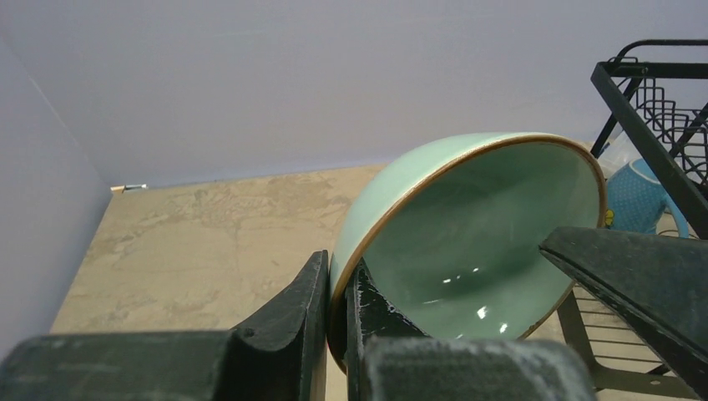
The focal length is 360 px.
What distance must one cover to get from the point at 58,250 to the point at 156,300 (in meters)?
0.17

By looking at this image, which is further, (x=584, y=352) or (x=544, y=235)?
(x=584, y=352)

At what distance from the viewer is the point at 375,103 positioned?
591 mm

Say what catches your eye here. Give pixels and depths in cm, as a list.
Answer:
- teal bowl (467, 225): 17.7 cm

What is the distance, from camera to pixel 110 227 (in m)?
0.57

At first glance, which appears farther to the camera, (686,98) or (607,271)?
(686,98)

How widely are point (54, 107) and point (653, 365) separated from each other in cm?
84.5

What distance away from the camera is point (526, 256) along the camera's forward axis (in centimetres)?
17.3

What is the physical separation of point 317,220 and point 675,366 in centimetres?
49.7

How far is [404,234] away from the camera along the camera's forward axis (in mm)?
172

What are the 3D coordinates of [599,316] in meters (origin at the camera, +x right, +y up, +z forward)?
(0.297, -0.141, 0.440)

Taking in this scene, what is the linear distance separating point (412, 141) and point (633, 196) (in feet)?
1.10

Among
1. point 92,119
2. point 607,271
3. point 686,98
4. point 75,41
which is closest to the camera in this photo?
point 607,271

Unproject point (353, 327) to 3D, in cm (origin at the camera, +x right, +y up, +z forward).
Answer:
(-0.1, -2.7, 7.8)

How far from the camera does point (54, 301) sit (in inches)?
18.88

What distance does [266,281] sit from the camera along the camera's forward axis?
49.4 centimetres

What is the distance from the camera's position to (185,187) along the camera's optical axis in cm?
62.9

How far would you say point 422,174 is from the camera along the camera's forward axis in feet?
0.34
